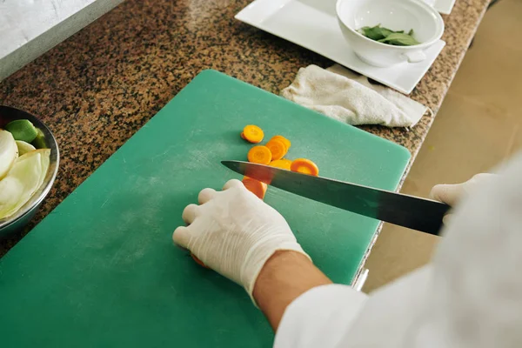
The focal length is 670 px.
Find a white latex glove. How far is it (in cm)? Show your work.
Position in the image: (235, 232)
Opposite edges: (183, 215), (306, 255)
Apparent size = sqrt((306 - 183)^2 + (255 - 215)^2) = 129 px
Real size ≈ 12.3 cm
Distance from the camera = focal length * real size / apparent size = 670 * 12.3 / 129 = 63.9 cm
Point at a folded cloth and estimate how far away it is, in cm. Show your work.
Position in the image: (352, 97)
Opposite edges: (291, 83), (422, 115)
Apparent size = sqrt((422 - 291)^2 + (115 - 83)^2) = 135 px
Real size ≈ 16.4 cm
Distance from the camera = focal length * real size / apparent size = 670 * 16.4 / 135 = 81.4 cm
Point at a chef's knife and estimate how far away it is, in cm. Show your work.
Position in the image: (351, 197)
Opposite edges: (223, 163), (440, 220)
Apparent size = sqrt((440 - 223)^2 + (220 - 163)^2) = 224 px
Real size ≈ 22.6 cm
Distance from the camera = focal length * real size / apparent size = 670 * 22.6 / 224 = 67.6 cm
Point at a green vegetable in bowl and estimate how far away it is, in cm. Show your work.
Position in the image: (389, 36)
Opposite edges: (358, 30), (419, 43)
Apparent size = sqrt((419 - 358)^2 + (43 - 30)^2) = 62 px
Real size ≈ 7.9 cm
Distance from the camera = focal length * real size / apparent size = 670 * 7.9 / 62 = 85.4 cm
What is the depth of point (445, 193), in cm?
65.3
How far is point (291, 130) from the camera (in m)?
0.766
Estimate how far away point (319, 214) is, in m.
0.701
